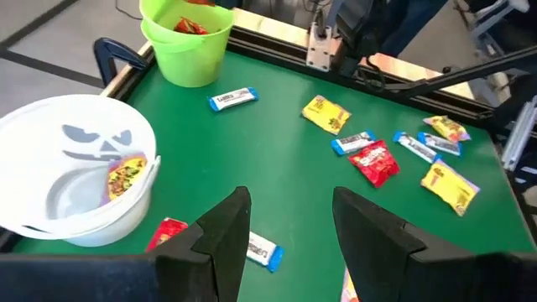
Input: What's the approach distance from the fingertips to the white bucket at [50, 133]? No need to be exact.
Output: About 188 millimetres.
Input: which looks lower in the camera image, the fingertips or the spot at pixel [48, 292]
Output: The spot at pixel [48, 292].
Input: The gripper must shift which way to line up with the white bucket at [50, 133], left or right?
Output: Left.
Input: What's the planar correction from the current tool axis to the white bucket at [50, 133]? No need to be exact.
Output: 252 millimetres to the left, then 25 millimetres down.
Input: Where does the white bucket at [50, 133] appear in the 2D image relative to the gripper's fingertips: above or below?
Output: Above.
